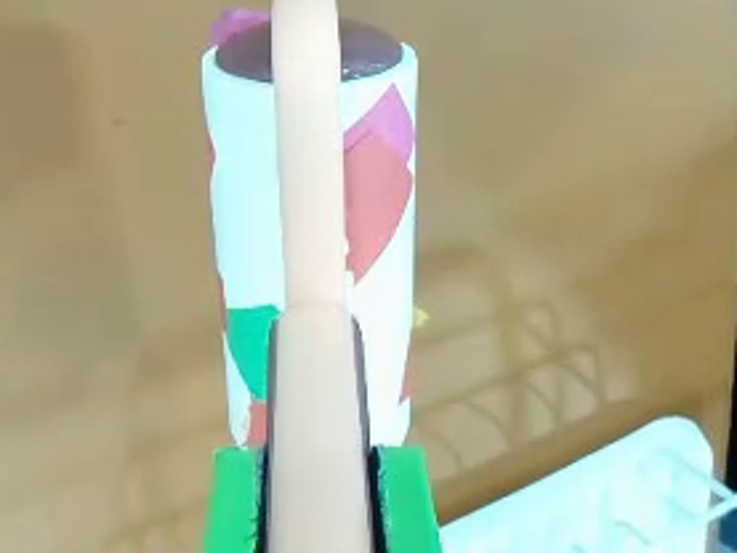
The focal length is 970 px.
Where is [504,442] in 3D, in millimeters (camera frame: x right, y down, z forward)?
(58, 71, 407)

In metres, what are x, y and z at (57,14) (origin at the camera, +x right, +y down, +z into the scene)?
(-0.091, -0.077, 0.266)

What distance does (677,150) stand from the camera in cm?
38.5

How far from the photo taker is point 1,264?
11.30 inches

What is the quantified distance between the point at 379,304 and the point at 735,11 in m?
0.257

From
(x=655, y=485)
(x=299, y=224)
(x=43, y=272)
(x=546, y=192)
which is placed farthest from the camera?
(x=655, y=485)

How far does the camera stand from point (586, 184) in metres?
0.371

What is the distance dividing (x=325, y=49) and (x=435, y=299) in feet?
0.675

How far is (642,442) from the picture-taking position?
0.423m

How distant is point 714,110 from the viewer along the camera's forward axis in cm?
38.6

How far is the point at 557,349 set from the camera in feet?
1.308

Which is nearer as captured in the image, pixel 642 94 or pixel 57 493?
pixel 57 493

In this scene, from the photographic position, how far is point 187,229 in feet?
1.015

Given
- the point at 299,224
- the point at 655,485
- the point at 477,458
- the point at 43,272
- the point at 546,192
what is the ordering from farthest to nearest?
the point at 655,485 > the point at 477,458 > the point at 546,192 > the point at 43,272 > the point at 299,224

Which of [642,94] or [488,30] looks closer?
[488,30]

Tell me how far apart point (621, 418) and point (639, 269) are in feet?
0.245

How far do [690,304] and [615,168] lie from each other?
0.291 ft

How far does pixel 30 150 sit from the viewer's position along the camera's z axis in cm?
27.8

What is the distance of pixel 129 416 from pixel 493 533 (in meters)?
0.174

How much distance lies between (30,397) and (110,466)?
41 mm

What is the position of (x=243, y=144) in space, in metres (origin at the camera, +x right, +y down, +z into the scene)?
(-0.024, -0.025, 0.181)

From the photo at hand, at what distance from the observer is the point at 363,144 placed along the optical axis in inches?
7.09

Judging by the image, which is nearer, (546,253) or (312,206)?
(312,206)
